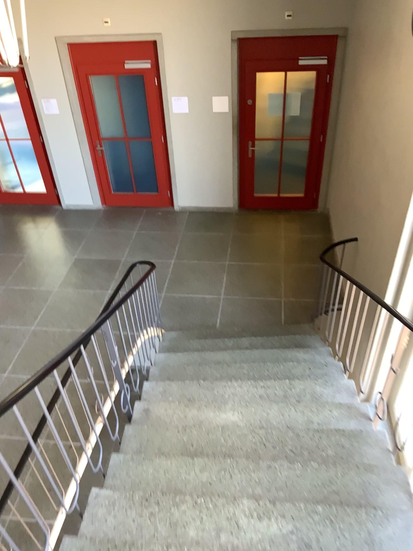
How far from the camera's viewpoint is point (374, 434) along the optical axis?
285 cm

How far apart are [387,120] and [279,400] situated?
7.60 feet

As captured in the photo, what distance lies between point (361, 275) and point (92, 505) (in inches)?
120

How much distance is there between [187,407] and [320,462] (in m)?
1.01

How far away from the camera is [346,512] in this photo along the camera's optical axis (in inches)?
84.6

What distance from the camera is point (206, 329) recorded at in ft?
15.7

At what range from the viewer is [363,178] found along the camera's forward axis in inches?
169

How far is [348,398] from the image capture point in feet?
10.9

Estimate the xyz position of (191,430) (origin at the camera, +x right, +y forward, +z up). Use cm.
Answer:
(-9, 294, -103)

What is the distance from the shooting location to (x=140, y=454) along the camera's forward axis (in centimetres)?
272

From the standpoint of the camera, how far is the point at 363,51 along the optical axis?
179 inches

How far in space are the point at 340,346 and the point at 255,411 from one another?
1.11 m

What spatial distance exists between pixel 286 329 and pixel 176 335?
116cm

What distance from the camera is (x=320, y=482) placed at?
2.42m

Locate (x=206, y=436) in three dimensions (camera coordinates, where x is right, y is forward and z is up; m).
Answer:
(0.01, 2.86, -1.04)

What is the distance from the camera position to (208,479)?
243 centimetres

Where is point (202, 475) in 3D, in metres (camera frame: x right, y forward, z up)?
(-0.02, 2.47, -1.11)
